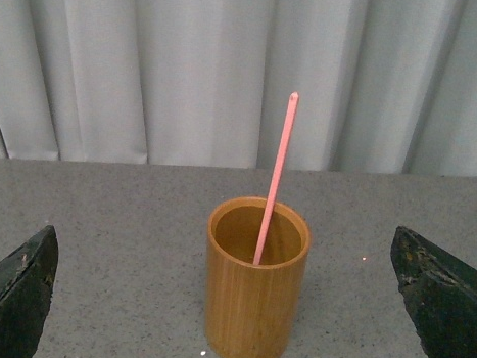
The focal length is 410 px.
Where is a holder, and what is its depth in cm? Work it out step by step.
Location: (254, 314)
Endpoints: (207, 281), (300, 283)
Size in the image = sqrt((300 - 207)**2 + (283 - 281)**2) = 93 px
Actual size ~ 7.4 cm
Distance = focal length * actual size / size in the image = 410 * 7.4 / 93 = 32.6 cm
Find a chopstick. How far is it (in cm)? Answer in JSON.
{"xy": [277, 172], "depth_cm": 34.2}
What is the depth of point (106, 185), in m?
0.587
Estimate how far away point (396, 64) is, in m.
0.562
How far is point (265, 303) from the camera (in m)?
0.313
